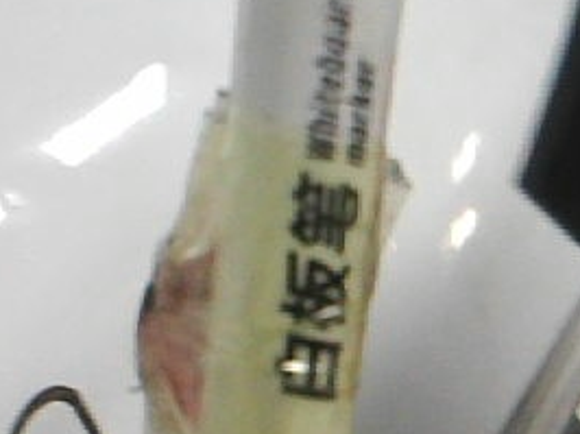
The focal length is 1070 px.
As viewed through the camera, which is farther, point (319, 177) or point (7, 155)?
point (7, 155)

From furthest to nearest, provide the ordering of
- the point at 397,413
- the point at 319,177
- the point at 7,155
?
the point at 397,413 → the point at 7,155 → the point at 319,177

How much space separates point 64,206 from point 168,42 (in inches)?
1.95

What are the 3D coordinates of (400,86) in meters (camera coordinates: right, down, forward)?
(0.030, -0.035, 0.295)

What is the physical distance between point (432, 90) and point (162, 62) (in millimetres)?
94

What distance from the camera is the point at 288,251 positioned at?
0.081 m

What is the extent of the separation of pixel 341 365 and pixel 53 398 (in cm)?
12.6

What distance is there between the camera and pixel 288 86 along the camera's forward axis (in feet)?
0.260

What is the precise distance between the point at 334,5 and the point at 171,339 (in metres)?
0.035

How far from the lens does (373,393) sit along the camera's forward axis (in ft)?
0.873

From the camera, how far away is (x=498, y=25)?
0.333 metres

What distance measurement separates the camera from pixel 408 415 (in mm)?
274

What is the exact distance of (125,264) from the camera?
217 millimetres

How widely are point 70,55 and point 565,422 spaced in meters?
0.191

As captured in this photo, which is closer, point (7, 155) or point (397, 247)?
point (7, 155)

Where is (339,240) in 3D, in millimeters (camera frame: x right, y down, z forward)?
(4, 2, 82)

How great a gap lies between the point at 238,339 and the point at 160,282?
0.021 meters

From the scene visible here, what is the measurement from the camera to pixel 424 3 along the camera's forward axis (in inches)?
12.24

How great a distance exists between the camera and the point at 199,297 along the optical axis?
0.304ft

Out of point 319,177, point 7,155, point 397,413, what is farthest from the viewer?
point 397,413

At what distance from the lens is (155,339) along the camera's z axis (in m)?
0.101

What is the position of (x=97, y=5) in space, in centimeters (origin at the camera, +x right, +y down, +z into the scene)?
(-4.1, -4.4, 22.9)

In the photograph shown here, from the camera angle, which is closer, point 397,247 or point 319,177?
point 319,177
